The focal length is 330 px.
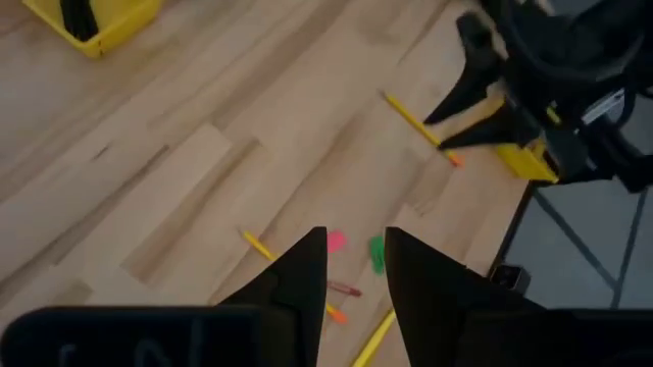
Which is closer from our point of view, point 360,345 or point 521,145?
point 521,145

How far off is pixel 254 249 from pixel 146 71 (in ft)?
0.763

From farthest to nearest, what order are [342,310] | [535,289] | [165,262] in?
[535,289], [342,310], [165,262]

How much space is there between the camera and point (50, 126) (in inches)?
12.55

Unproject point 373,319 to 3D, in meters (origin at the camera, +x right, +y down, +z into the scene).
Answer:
(0.060, 0.177, 0.439)

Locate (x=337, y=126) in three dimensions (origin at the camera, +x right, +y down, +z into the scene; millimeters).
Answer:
(12, -82, 458)

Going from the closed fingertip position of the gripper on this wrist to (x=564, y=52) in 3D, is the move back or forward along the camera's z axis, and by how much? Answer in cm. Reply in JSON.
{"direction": "forward", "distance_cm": 14.1}

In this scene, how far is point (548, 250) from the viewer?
6.129 feet

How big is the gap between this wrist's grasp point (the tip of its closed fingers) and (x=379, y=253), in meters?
0.356

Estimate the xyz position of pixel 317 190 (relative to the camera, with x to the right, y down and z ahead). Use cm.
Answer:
(-1.4, 0.5, 43.1)

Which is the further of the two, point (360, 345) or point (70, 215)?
point (360, 345)

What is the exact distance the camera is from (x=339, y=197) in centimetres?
44.2

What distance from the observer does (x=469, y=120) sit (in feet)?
1.867

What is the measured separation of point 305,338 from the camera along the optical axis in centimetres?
6.6

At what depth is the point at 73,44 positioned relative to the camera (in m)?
0.311

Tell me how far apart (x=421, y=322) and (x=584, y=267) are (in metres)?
2.482

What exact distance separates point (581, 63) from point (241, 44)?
35.7 centimetres

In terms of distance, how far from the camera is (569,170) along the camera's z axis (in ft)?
0.862

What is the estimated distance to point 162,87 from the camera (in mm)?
368

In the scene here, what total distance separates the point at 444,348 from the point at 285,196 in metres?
0.357

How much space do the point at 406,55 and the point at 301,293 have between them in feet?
1.766

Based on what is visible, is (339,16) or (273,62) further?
(339,16)

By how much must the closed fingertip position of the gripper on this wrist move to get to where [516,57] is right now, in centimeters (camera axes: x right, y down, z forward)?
(15.2, -13.1, 17.3)

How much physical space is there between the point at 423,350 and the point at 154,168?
1.158ft

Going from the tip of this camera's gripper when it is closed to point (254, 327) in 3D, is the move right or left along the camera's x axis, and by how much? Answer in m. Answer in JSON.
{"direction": "left", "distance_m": 0.018}

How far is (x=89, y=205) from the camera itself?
1.061 ft

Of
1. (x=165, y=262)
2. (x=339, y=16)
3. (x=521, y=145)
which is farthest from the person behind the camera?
(x=339, y=16)
